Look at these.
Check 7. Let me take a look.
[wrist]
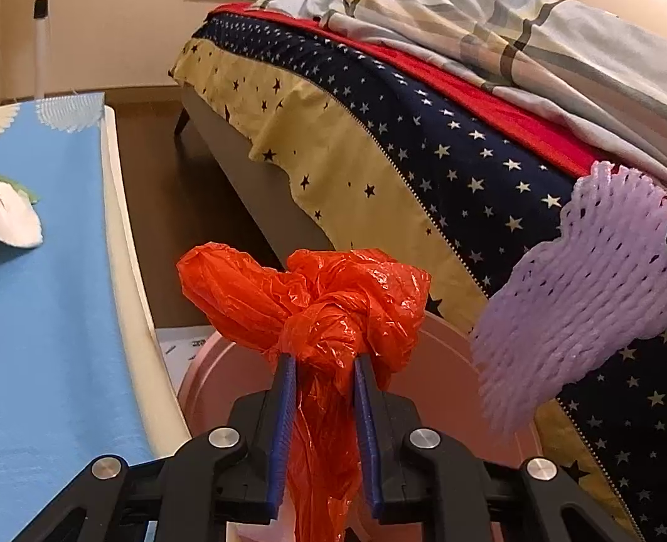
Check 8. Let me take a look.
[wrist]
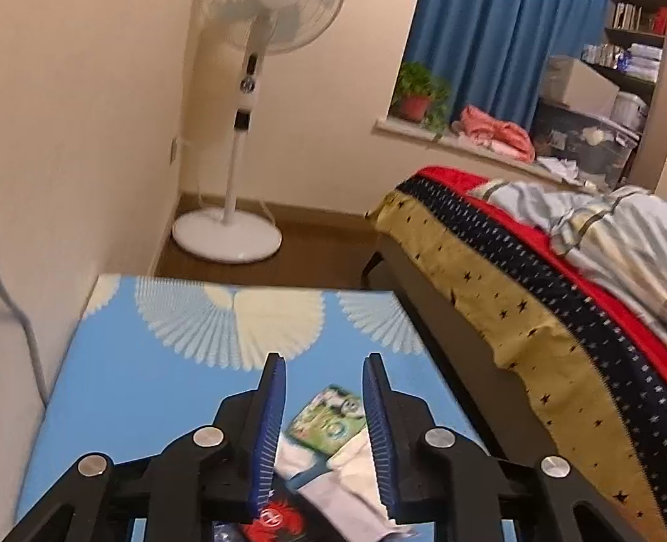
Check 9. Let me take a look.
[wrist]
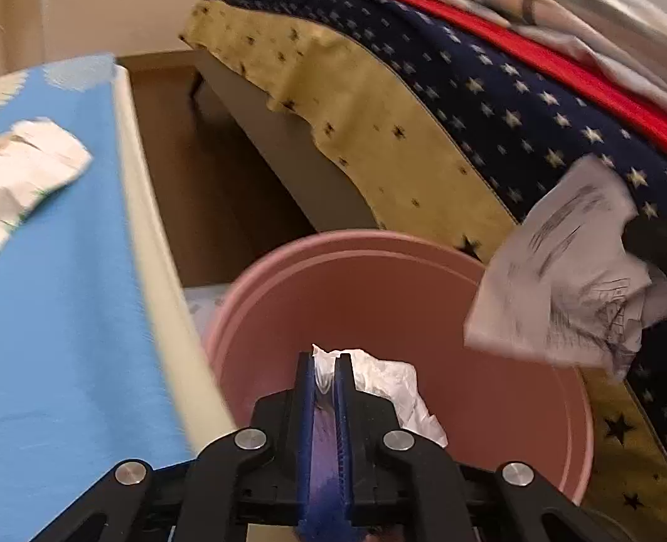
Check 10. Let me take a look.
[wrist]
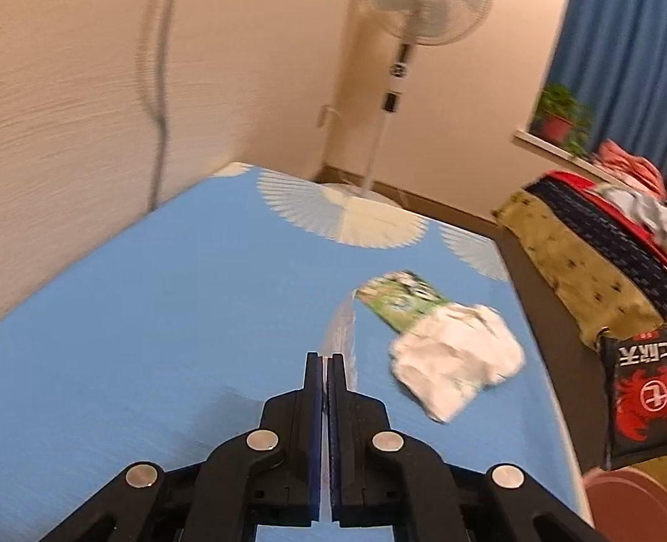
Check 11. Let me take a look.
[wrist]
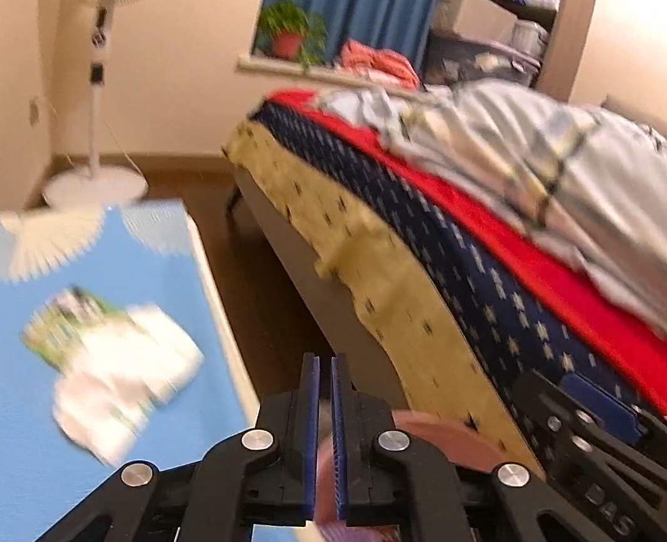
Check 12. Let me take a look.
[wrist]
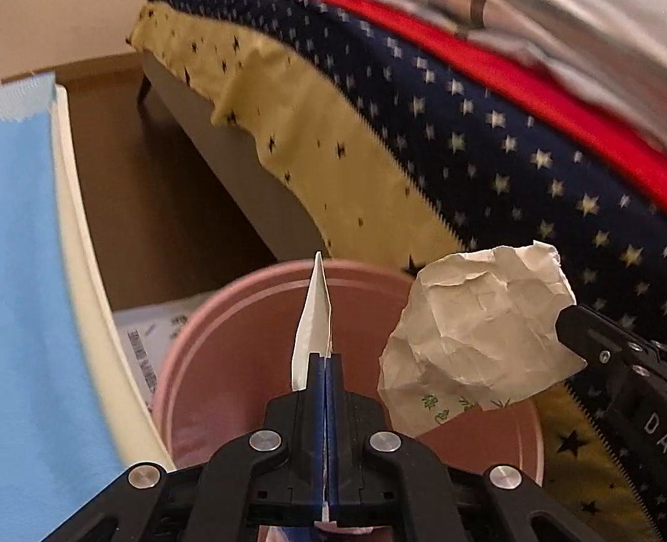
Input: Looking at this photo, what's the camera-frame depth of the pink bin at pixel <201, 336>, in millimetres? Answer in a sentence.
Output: Along the camera's viewing axis, the pink bin at pixel <201, 336> is 234 mm out.
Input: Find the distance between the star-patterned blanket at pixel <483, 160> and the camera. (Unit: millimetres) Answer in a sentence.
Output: Along the camera's viewing axis, the star-patterned blanket at pixel <483, 160> is 228 mm out.
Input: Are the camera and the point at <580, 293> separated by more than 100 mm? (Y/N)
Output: Y
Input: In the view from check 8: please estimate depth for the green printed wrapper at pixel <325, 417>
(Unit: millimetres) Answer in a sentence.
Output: The green printed wrapper at pixel <325, 417> is at a depth of 383 mm.
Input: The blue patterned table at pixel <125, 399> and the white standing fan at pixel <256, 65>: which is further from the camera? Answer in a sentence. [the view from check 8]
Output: Depth comparison of the blue patterned table at pixel <125, 399> and the white standing fan at pixel <256, 65>: the farther is the white standing fan.
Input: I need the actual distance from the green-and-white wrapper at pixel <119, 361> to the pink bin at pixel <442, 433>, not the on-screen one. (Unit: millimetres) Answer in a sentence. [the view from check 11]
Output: The segment joining the green-and-white wrapper at pixel <119, 361> and the pink bin at pixel <442, 433> has a length of 331 mm.
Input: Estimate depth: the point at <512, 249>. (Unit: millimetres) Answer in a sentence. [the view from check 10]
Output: Looking through the camera, the point at <512, 249> is about 1082 mm away.
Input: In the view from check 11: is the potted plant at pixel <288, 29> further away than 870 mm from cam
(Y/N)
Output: Y
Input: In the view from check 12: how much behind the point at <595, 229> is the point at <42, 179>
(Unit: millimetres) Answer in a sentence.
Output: The depth of the point at <42, 179> exceeds that of the point at <595, 229> by 32 mm.
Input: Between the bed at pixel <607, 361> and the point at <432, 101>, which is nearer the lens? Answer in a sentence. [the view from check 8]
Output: Between the point at <432, 101> and the bed at pixel <607, 361>, the one that comes first in depth is the bed at pixel <607, 361>.
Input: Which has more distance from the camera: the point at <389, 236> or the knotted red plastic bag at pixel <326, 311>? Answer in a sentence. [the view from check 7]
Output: Ranking the knotted red plastic bag at pixel <326, 311> and the point at <389, 236> by depth, the farther comes out as the point at <389, 236>.
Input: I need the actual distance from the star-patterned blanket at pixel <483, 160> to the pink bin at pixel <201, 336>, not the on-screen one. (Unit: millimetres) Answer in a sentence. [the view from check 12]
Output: Taking depth into account, the star-patterned blanket at pixel <483, 160> and the pink bin at pixel <201, 336> are 212 mm apart.
